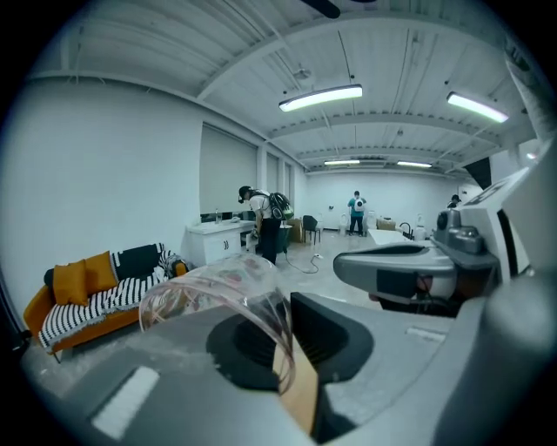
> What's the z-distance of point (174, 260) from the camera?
1.03m
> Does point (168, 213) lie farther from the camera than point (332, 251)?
No
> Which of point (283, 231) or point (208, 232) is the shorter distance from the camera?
Point (208, 232)
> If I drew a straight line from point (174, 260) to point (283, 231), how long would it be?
1.98m
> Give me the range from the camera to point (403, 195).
3.49m
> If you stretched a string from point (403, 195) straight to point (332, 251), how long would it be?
3.43m
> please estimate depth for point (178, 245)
1.51m
